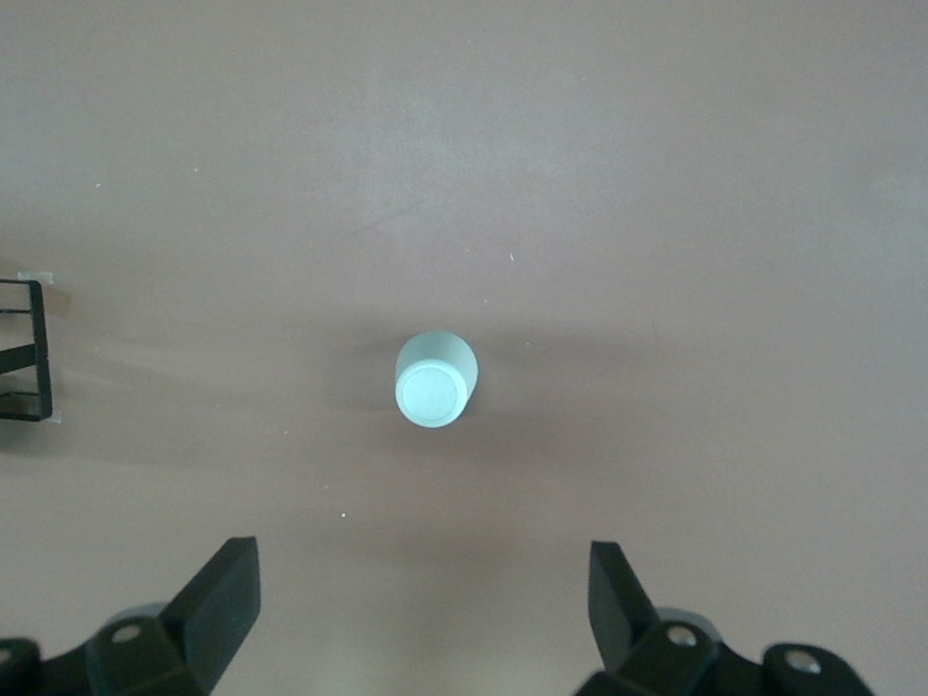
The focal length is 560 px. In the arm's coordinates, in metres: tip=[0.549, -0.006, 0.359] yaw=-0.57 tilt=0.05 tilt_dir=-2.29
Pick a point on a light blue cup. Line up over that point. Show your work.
Light blue cup: pixel (437, 366)
Going straight down, the gripper lands at: (453, 365)
Error right in the image ≈ -0.013 m
Error up in the image ≈ 0.001 m
Image right, in the arm's axes = (cos(yaw), sin(yaw)) = (cos(-0.57), sin(-0.57)) = (0.842, -0.540)
Image up, in the arm's axes = (-sin(yaw), cos(yaw)) = (0.540, 0.842)
Move = error right × image right + error up × image up = -0.013 × (0.842, -0.540) + 0.001 × (0.540, 0.842) = (-0.010, 0.008) m
Goal = tip + move = (0.549, -0.006) + (-0.010, 0.008) = (0.539, 0.002) m
Length of the move = √((-0.010)² + 0.008²) = 0.013 m
Lined up to begin with (within 0.02 m)? 0.013 < 0.02, so yes
